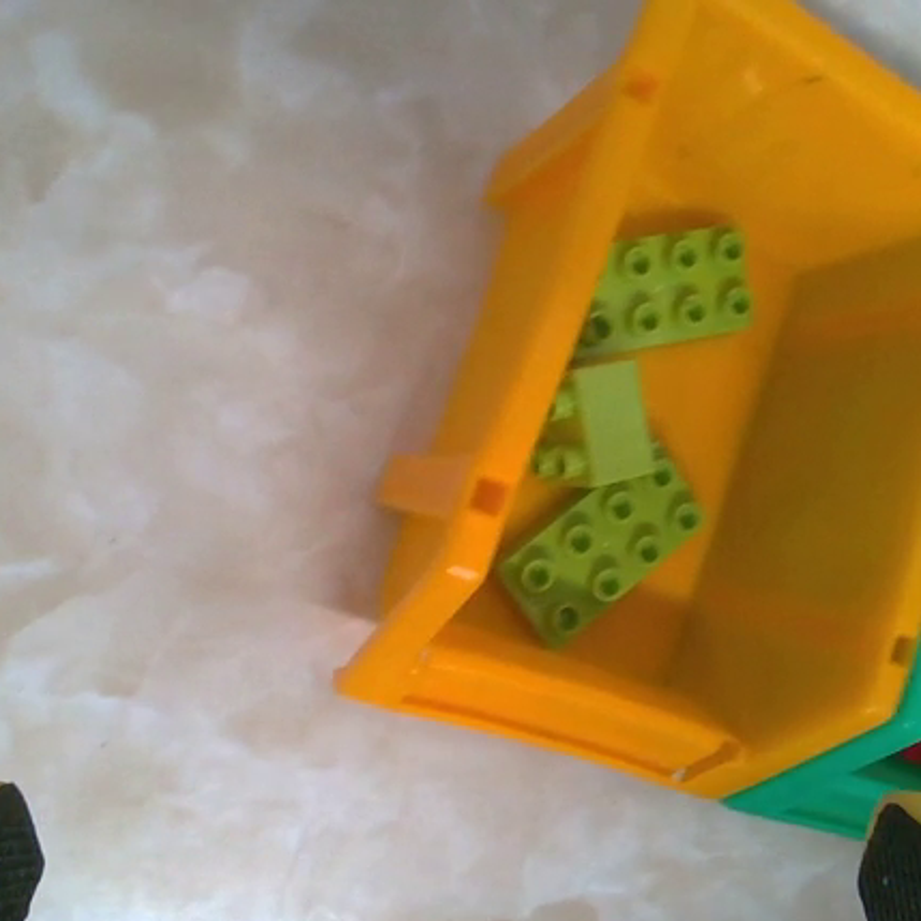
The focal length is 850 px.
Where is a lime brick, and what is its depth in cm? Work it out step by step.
Pixel: (675, 288)
Edges: (650, 236), (667, 342)
Size in pixels = √((667 − 650)² + (342 − 236)²) = 107 px
Actual size ≈ 3.1 cm
Distance from the camera = focal length × actual size / size in pixels = 850 × 3.1 / 107 = 24.6 cm
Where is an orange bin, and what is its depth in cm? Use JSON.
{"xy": [823, 428], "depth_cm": 24.3}
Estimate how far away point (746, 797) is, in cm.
23.8
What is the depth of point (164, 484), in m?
0.222
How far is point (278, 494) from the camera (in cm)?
23.1
